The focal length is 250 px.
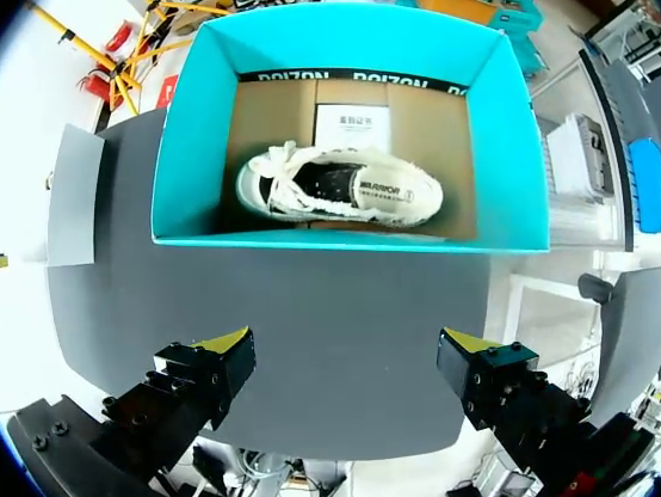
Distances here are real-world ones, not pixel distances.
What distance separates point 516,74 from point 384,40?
0.576 ft

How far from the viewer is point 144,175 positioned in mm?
368

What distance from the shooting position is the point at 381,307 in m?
0.347

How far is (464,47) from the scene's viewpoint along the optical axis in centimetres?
22.1

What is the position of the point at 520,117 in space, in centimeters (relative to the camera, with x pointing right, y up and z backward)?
(21.8, 15.3, -20.1)

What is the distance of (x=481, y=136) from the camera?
29.8 cm

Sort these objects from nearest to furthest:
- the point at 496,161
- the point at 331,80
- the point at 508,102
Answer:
1. the point at 508,102
2. the point at 496,161
3. the point at 331,80

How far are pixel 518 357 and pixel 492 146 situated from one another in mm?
317

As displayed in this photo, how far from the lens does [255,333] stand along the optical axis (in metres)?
0.360

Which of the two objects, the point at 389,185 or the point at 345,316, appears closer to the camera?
the point at 389,185

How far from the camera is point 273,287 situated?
356 millimetres

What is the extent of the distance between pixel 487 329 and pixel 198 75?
59.7 cm

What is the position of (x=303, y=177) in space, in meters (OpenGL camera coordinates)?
(-0.031, 0.081, -0.279)

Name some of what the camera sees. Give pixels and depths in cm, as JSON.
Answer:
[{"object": "teal shoebox", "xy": [198, 141], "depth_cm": 27.1}, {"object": "white shoe", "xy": [341, 188], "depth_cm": 26.4}, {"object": "white leaflet", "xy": [350, 123], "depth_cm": 34.4}]

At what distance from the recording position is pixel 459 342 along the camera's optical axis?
3.63 inches

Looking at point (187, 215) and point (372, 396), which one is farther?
point (372, 396)

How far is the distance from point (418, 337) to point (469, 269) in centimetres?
12.9

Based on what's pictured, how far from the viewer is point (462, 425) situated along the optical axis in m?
0.354
